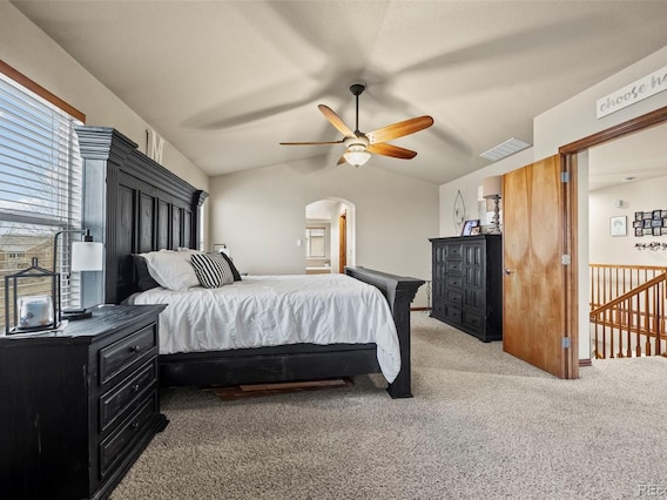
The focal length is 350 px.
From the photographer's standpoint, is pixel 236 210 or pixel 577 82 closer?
pixel 577 82

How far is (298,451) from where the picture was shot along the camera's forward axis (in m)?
1.90

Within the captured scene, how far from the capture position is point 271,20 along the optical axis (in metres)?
2.20

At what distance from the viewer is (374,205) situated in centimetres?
641

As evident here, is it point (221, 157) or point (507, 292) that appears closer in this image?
point (507, 292)

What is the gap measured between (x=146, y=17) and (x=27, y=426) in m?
2.08

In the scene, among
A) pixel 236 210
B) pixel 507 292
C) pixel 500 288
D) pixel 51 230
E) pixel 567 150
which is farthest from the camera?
pixel 236 210

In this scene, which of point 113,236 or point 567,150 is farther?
point 567,150

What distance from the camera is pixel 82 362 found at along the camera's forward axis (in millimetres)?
1455

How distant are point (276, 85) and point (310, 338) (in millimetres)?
2179

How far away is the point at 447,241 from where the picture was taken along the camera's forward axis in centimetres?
525

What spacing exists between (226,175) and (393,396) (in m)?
4.65

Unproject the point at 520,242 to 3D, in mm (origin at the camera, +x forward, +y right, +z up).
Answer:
(3510, 1901, 77)

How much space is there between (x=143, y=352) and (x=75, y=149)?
1.37 m

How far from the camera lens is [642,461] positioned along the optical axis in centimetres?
178

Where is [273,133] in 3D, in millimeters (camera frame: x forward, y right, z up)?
(4343, -746, 1450)

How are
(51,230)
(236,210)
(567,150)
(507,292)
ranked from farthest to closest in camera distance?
(236,210), (507,292), (567,150), (51,230)

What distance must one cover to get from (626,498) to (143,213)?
3.52 metres

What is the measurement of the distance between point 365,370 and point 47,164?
2402 millimetres

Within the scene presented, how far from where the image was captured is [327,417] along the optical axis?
7.51ft

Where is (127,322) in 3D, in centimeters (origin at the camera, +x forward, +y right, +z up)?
(175, -102, -36)

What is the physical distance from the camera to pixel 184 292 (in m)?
2.53

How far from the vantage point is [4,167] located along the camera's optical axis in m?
1.70
